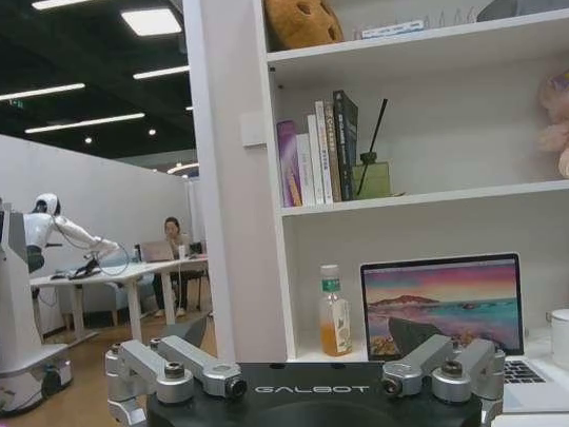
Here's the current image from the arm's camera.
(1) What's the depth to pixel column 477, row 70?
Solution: about 1107 millimetres
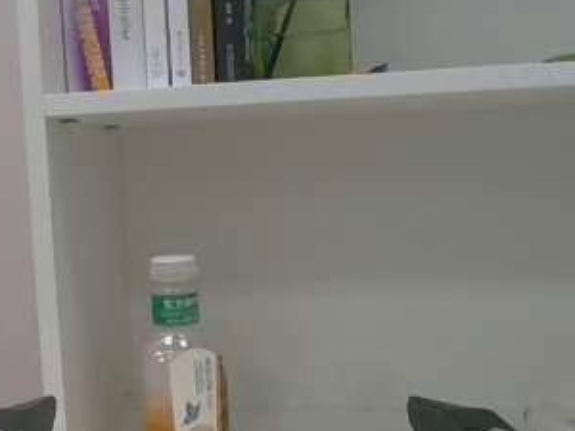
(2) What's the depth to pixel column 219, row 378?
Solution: about 648 millimetres
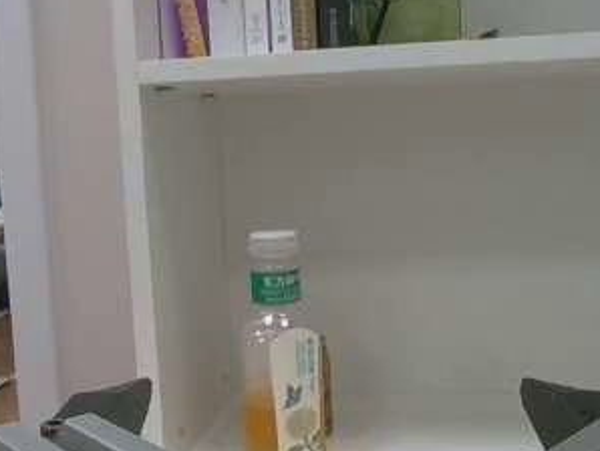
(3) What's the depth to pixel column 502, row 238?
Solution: about 830 millimetres
